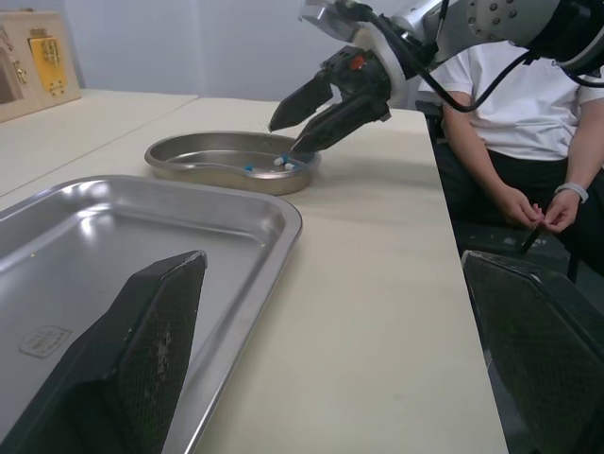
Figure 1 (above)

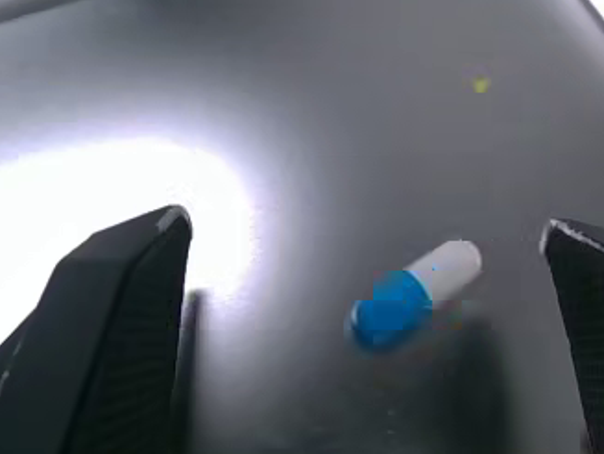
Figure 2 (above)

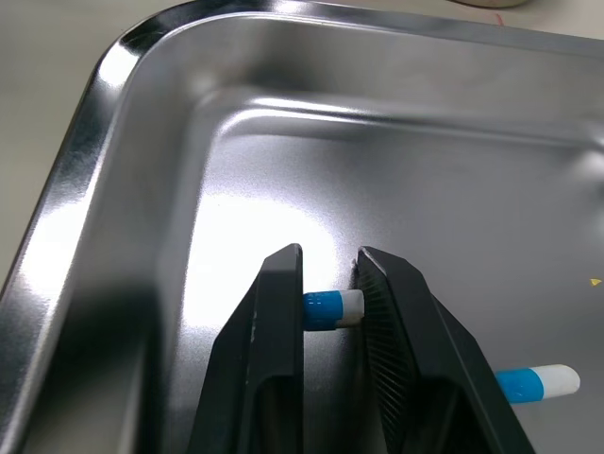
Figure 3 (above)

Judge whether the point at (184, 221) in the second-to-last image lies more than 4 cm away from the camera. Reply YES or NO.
YES
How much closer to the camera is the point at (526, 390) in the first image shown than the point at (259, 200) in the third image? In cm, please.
3.7 cm
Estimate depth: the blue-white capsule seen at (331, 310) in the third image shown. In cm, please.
9.1 cm
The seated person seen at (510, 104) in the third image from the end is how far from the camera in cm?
92.6 cm
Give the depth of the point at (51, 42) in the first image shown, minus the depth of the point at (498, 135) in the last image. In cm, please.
43.4 cm
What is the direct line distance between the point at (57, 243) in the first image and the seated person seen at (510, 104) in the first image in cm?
100.9 cm
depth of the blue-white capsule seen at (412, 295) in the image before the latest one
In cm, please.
11.1 cm
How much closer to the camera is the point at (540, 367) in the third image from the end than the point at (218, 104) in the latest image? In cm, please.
5.0 cm
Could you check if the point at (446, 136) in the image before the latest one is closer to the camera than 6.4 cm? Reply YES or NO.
NO
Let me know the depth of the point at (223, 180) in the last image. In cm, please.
11.4 cm
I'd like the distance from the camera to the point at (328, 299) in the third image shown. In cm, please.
9.3 cm
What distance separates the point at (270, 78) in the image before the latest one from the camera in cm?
13.2 cm
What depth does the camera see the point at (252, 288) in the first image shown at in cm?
20.1 cm
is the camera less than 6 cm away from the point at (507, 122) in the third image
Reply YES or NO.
NO
